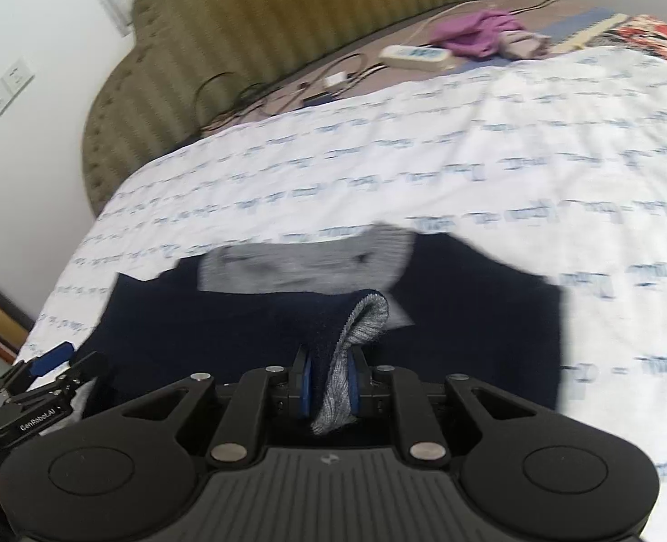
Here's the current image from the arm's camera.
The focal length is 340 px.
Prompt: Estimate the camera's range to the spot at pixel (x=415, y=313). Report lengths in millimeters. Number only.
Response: 214

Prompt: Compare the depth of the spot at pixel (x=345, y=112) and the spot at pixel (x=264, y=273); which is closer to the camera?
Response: spot at pixel (x=264, y=273)

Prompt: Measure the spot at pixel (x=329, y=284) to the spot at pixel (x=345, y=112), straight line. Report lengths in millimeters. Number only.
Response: 307

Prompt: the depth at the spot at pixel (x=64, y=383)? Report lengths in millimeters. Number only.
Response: 191

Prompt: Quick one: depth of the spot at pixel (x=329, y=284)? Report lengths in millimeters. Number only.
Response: 255

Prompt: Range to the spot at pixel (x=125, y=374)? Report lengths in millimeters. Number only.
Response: 266

